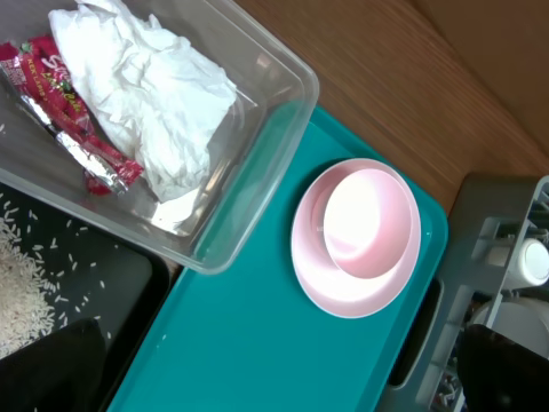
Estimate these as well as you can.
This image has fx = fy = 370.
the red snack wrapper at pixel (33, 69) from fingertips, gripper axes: Left 18.4 cm / up 4.4 cm / forward 21.8 cm.
